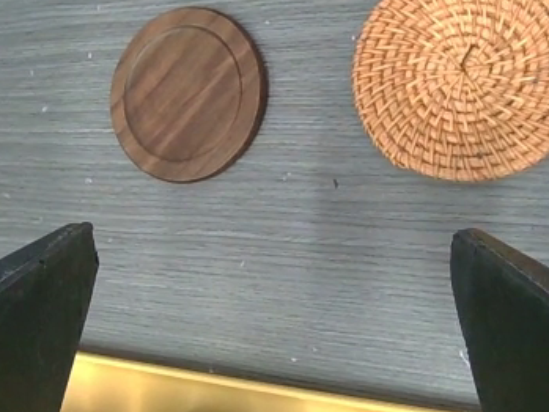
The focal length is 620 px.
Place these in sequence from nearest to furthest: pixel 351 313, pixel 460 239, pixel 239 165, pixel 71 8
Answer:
1. pixel 460 239
2. pixel 351 313
3. pixel 239 165
4. pixel 71 8

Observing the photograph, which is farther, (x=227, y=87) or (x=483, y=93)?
(x=227, y=87)

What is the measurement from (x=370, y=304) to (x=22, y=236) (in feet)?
0.679

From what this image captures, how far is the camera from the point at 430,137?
10.37 inches

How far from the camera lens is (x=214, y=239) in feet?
1.019

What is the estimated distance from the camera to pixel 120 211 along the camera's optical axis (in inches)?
13.13

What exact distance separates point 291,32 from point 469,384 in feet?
0.584

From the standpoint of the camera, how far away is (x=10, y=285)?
0.106 metres

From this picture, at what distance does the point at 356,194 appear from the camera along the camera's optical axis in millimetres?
282

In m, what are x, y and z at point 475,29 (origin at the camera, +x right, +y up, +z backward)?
(0.085, 0.075, -0.256)

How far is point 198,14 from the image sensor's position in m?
0.308

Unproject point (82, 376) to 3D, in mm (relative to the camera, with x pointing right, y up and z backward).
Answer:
(-103, -91, -337)

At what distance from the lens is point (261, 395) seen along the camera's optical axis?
295 mm

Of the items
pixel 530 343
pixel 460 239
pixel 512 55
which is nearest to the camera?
pixel 530 343

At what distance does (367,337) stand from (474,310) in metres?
0.152

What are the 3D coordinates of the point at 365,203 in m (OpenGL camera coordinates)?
(0.041, 0.001, -0.280)

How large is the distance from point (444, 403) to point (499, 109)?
0.414 ft

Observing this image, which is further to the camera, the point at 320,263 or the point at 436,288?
the point at 320,263

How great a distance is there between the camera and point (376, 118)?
272 millimetres

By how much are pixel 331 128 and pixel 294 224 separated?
48mm

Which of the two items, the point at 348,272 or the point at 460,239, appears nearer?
the point at 460,239

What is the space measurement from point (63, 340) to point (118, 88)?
21.9cm

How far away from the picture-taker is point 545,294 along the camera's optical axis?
9.8 cm
